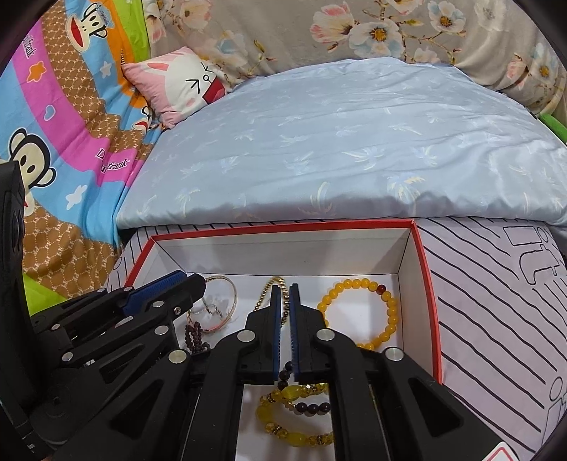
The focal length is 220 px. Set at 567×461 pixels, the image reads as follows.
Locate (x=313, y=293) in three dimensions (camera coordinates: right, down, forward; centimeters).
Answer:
(2.5, 5.3, 17.8)

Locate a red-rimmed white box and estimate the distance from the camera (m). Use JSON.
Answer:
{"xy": [283, 226], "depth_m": 0.156}

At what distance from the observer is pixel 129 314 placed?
0.10 m

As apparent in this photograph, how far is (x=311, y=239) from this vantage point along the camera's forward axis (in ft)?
0.51

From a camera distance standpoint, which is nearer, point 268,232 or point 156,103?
point 268,232

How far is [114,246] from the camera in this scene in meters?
0.31

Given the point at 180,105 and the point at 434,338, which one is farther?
the point at 180,105

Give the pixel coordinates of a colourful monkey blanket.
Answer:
(51, 116)

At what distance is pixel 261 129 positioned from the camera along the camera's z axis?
1.212 feet

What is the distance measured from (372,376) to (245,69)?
104.7 cm

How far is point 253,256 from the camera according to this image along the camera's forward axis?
0.598 ft

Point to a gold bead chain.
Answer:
(270, 283)

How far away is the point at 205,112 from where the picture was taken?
626 millimetres

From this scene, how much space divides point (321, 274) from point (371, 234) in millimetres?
61

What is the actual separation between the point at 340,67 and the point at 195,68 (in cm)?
55.6

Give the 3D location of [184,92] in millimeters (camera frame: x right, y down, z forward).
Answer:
(-357, -502, 624)

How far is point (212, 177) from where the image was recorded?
0.29 metres

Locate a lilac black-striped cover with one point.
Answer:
[497, 301]

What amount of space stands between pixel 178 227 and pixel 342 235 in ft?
0.80

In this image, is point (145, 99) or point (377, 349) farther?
point (145, 99)

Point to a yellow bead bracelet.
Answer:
(358,312)

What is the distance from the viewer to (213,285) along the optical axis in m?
0.21
